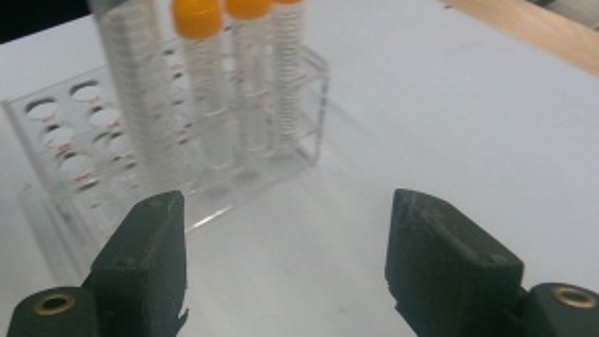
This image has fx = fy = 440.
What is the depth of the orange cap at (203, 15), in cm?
17.4
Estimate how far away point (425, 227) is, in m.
0.088
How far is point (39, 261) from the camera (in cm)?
24.8
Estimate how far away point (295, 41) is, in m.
0.217
